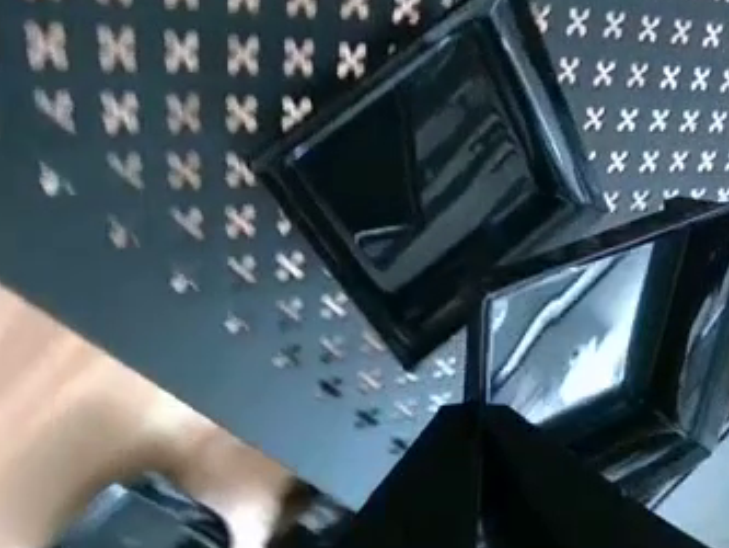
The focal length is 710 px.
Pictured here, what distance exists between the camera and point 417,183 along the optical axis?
0.154 meters

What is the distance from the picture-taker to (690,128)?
7.69 inches

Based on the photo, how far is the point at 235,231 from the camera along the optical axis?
0.154 m

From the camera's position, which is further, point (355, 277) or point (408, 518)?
point (355, 277)

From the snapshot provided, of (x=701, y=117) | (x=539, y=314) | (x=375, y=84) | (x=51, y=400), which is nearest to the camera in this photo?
(x=539, y=314)

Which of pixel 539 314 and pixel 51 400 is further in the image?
pixel 51 400

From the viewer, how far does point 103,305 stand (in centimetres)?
14.9

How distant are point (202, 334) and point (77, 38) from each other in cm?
6.4

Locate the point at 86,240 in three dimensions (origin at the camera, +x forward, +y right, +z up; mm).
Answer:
(142, -53, 6)

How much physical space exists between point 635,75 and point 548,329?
90 millimetres

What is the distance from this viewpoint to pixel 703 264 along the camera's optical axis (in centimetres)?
13.0

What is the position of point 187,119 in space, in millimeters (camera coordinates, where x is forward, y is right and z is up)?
(140, -33, 29)

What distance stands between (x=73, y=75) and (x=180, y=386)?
70 millimetres

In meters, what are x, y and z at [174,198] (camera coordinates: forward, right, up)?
(0.146, -0.038, 0.015)

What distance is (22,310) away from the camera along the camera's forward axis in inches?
11.12

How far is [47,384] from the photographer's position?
298 mm

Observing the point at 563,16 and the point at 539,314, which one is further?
the point at 563,16

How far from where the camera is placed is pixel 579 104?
6.94 inches

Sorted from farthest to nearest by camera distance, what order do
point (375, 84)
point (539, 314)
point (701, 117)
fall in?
point (701, 117)
point (375, 84)
point (539, 314)

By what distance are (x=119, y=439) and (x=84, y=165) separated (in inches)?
8.48

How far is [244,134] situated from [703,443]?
0.385 feet

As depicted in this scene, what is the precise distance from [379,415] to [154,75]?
4.04 inches

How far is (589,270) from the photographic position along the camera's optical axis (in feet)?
0.394
